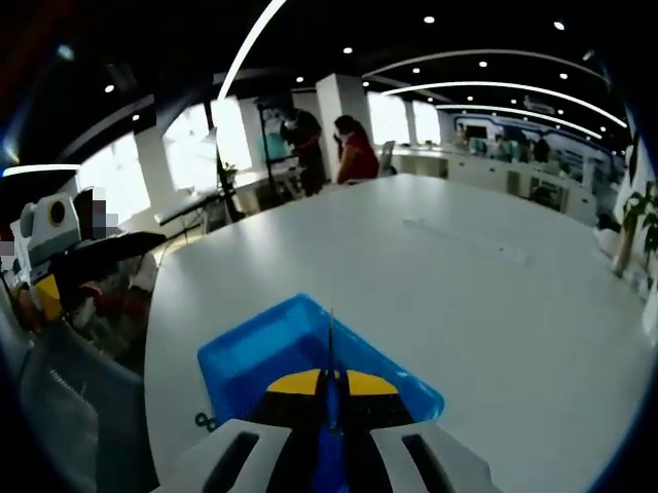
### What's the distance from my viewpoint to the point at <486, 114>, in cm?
It's 358.0cm away.

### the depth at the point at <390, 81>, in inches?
It's 126.2in away.

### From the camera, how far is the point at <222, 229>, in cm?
Approximately 64.6cm.

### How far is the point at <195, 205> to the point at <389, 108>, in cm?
523.9cm or so.

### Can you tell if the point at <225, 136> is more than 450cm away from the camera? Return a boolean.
False

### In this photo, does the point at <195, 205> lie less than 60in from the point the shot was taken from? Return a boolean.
True

